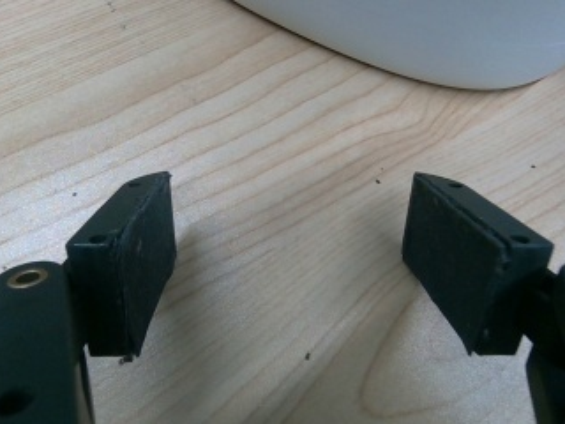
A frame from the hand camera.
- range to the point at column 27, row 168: 11.2 cm
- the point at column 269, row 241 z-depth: 10.7 cm
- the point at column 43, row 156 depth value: 11.5 cm
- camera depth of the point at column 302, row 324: 9.8 cm
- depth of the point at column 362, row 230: 11.0 cm
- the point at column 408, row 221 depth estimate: 9.6 cm
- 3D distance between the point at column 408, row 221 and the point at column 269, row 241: 3.7 cm
